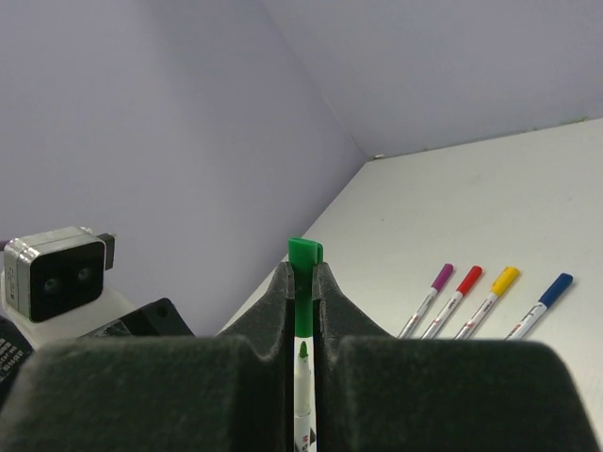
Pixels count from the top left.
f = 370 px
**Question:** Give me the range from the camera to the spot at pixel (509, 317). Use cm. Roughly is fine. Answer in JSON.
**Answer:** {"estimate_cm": 39}

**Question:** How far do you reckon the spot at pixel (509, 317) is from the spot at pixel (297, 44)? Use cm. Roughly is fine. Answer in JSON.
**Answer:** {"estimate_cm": 76}

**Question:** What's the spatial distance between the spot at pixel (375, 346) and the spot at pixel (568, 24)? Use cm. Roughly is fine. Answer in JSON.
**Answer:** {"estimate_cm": 66}

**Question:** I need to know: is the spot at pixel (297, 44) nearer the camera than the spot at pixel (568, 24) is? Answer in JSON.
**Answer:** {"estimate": false}

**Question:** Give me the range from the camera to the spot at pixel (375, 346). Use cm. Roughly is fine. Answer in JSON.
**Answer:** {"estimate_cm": 3}

